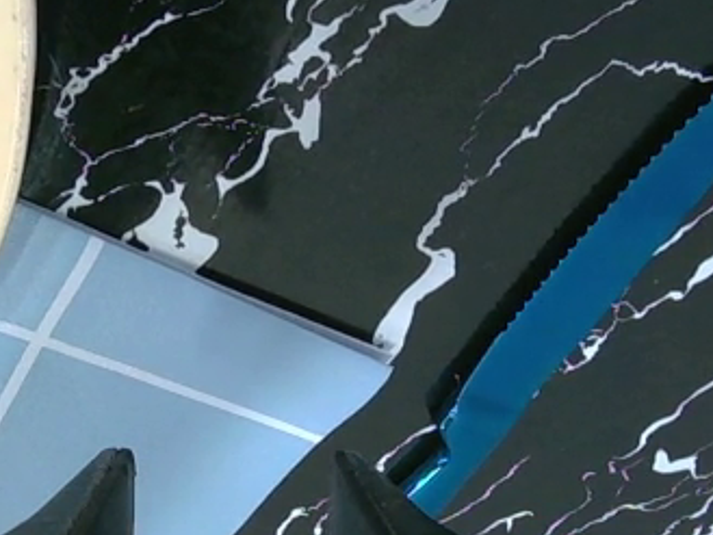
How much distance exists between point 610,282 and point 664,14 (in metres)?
0.06

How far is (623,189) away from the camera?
0.19 metres

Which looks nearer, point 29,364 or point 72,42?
point 72,42

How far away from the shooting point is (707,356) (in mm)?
227

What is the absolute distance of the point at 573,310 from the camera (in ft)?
0.66

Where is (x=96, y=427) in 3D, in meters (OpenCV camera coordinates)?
(-0.061, 0.037, 0.191)

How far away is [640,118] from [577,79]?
18 mm

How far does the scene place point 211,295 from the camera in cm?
17.7

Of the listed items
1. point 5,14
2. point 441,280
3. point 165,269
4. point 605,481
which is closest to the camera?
point 5,14

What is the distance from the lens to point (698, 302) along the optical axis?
0.21 m

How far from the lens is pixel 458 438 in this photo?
21.5cm

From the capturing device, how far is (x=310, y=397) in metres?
0.20

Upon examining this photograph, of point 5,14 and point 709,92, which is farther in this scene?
point 709,92

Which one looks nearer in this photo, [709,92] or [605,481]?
[709,92]

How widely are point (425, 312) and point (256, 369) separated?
0.132ft

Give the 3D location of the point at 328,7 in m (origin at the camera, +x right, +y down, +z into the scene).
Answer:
(-0.005, -0.044, 0.150)

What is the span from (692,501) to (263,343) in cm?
15.4

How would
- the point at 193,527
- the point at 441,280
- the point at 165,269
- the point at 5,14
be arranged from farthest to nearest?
the point at 193,527, the point at 441,280, the point at 165,269, the point at 5,14

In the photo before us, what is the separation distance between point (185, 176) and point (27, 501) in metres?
0.10

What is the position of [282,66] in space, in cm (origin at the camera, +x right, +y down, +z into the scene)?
(-1.3, -3.5, 15.3)

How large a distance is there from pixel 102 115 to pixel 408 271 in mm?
73

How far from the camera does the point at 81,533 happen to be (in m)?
0.10

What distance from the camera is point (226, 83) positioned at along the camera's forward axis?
0.15 meters
